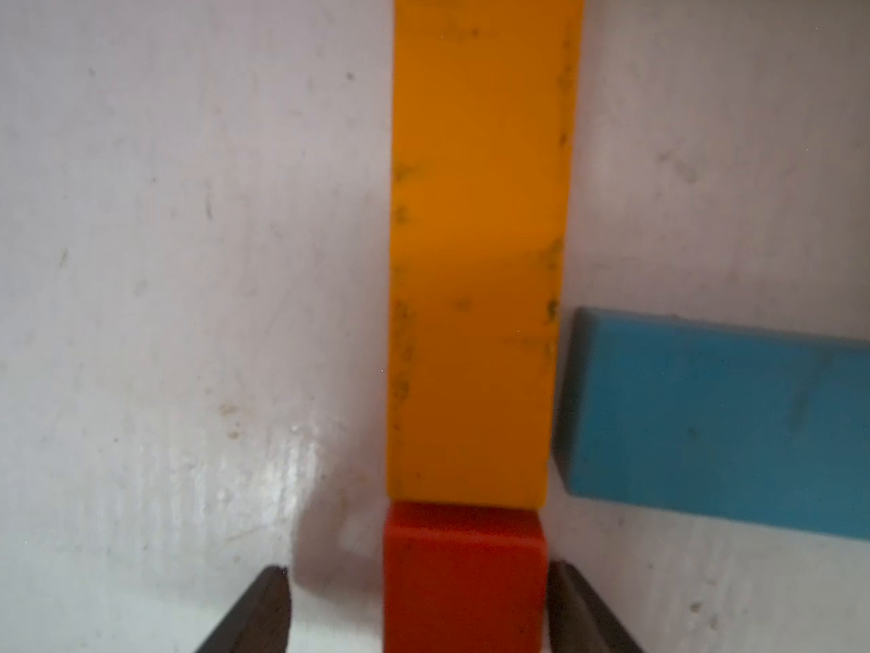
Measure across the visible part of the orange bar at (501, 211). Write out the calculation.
Physical span ≈ 2.8 cm
Opposite edges: (391, 207), (565, 214)
Span in the image = √((565 − 391)² + (214 − 207)²) = 174 px
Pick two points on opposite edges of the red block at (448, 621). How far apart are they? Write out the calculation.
Physical span ≈ 2.9 cm
Opposite edges: (384, 621), (543, 622)
Span in the image = √((543 − 384)² + (622 − 621)²) = 159 px
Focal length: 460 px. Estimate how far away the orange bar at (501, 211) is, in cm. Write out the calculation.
Distance from the camera = focal length × physical span / span in the image = 460 × 2.8 / 174 = 7.4 cm
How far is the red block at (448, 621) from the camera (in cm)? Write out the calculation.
Distance from the camera = focal length × physical span / span in the image = 460 × 2.9 / 159 = 8.4 cm
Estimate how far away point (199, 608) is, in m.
0.108
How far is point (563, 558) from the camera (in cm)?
9.8
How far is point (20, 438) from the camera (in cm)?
10.2
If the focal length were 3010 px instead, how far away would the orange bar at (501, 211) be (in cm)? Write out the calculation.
Distance from the camera = focal length × physical span / span in the image = 3010 × 2.8 / 174 = 48.4 cm
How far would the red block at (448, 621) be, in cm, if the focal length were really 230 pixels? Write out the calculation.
Distance from the camera = focal length × physical span / span in the image = 230 × 2.9 / 159 = 4.2 cm
